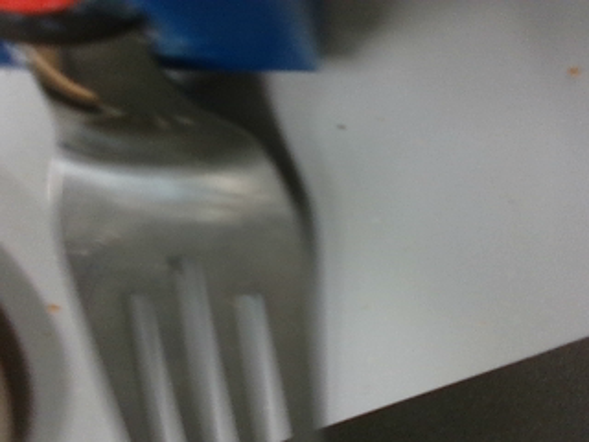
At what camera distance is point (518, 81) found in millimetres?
84

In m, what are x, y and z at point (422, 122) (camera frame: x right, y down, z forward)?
(0.019, -0.015, 0.088)

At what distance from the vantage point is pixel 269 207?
3.20 inches

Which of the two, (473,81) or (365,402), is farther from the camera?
(365,402)

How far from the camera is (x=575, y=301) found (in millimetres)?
99

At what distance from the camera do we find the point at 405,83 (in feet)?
0.28

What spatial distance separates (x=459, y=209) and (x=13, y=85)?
7.6cm

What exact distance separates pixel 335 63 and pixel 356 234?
0.03 meters

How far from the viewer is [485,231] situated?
9.5 cm

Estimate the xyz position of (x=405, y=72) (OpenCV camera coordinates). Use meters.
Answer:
(0.015, -0.022, 0.084)

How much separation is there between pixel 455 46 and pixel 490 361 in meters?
0.06

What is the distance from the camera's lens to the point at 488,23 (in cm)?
8.1

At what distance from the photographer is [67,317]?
11.2cm

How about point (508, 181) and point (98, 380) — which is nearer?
point (508, 181)

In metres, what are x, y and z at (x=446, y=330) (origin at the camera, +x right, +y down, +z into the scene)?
(0.026, 0.021, 0.104)

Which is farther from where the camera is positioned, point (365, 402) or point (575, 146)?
point (365, 402)

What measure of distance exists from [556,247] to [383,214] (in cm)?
2.9

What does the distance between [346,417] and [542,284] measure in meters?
0.05

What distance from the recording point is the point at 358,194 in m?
0.09

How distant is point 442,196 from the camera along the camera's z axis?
0.09m

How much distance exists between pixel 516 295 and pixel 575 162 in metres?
0.03
